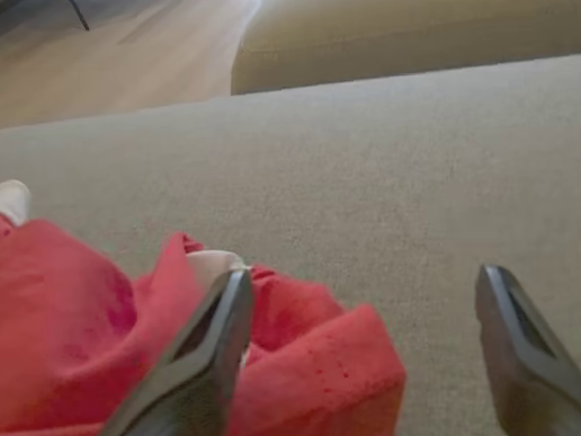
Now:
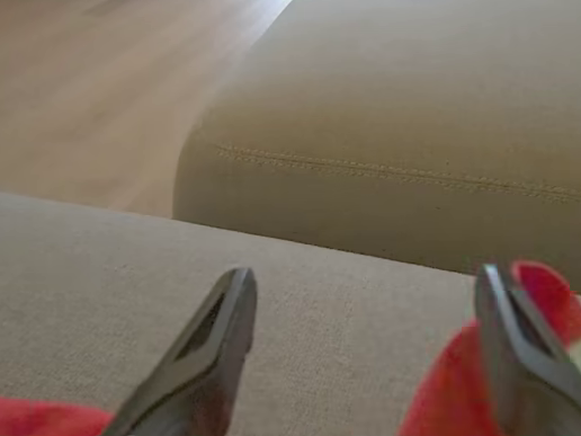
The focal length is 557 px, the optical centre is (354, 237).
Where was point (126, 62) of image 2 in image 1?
[163, 72]
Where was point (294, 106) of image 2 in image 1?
[310, 5]
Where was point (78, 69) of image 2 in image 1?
[122, 87]
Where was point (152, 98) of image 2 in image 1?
[192, 93]
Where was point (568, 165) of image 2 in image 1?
out of view
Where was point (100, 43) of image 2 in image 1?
[137, 62]
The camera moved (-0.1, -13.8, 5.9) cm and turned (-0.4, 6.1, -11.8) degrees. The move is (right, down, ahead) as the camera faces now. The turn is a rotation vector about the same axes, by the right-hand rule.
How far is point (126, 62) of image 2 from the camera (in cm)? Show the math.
Same point in image 1: (163, 72)
Lens distortion: small
Corrected for the turn = (163, 72) rotated by (0.4, -6.1, 11.8) degrees = (134, 18)
Parallax in y = 18 - 62 = -44 px
Pixels from centre = 18 - 237 = -219 px
Depth = (focal length × move down - pixels from centre × move ahead) / parallax = (557 × (-13.8) - (-219) × 5.9) / (-44) = (-7686.6 - (-1292.1)) / (-44) = -6394.5 / (-44) = 145.3 cm
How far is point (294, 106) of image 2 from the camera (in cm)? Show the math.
Same point in image 1: (310, 5)
Lens distortion: small
Corrected for the turn = (310, 5) rotated by (0.4, -6.1, 11.8) degrees = (300, -12)
Parallax in y = -12 - 106 = -118 px
Pixels from centre = -12 - 237 = -249 px
Depth = (focal length × move down - pixels from centre × move ahead) / parallax = (557 × (-13.8) - (-249) × 5.9) / (-118) = (-7686.6 - (-1469.1)) / (-118) = -6217.5 / (-118) = 52.7 cm
